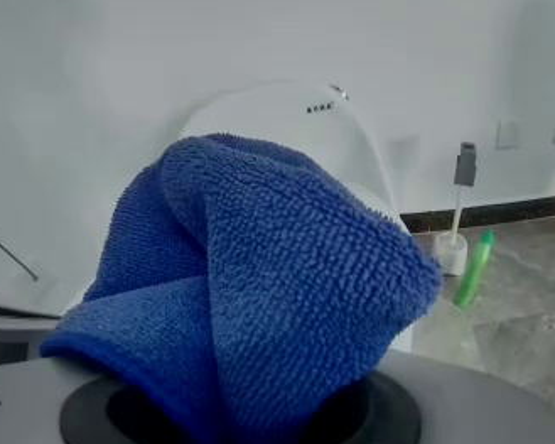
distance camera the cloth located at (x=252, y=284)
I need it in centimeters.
~7.7 centimeters
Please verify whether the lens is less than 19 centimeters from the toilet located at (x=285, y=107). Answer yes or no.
no
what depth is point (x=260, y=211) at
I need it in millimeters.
~79 millimeters
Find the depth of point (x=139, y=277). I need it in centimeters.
~9.6 centimeters
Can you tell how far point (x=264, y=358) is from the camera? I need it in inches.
~2.8 inches
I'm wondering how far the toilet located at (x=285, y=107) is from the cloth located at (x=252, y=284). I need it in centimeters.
~43.6 centimeters
